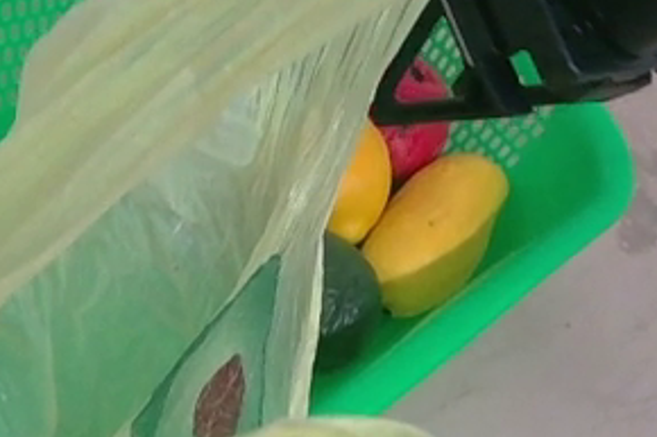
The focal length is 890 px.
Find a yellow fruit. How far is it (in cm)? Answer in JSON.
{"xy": [424, 250], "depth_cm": 43.4}
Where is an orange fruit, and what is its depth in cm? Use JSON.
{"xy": [363, 191], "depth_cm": 43.6}
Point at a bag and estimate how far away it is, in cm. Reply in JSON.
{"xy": [91, 311], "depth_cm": 23.6}
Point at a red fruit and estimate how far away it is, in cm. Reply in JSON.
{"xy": [415, 146], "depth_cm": 47.8}
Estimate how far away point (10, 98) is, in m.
0.419
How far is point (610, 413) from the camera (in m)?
0.484
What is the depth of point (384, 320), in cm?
43.4
